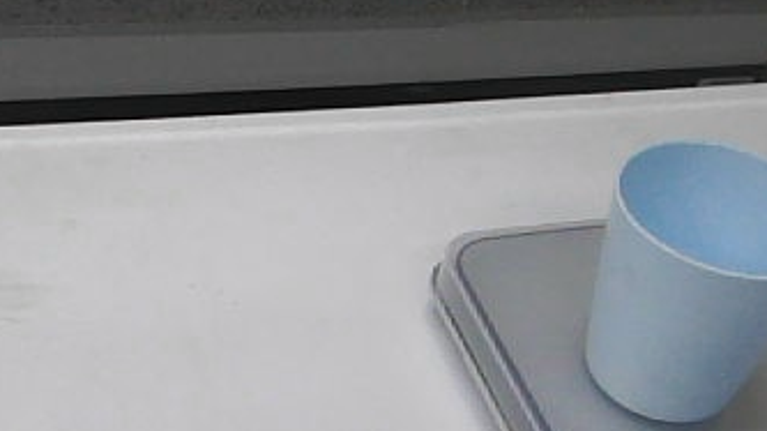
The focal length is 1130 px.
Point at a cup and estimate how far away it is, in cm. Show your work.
Location: (717, 243)
Edges: (672, 421), (742, 154)
Apparent size = sqrt((742 - 672)^2 + (421 - 154)^2) = 276 px
True size ≈ 10.0 cm
Distance = focal length * true size / apparent size = 1130 * 10.0 / 276 = 40.9 cm
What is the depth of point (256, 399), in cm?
45.5
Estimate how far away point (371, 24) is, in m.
0.60
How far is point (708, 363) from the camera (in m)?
0.39
